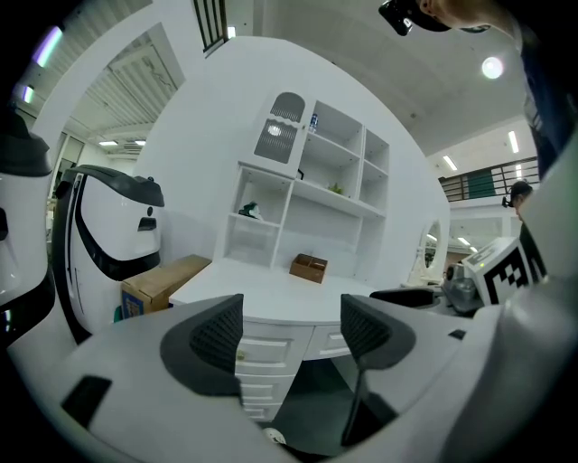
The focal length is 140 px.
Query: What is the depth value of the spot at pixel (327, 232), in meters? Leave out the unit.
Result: 1.020
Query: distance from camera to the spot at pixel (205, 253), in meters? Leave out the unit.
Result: 0.880
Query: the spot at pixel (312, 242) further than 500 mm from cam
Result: yes
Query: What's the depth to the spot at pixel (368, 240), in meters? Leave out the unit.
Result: 0.956
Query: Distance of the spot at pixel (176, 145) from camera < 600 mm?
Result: no
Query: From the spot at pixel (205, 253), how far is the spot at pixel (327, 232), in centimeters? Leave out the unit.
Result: 91.3
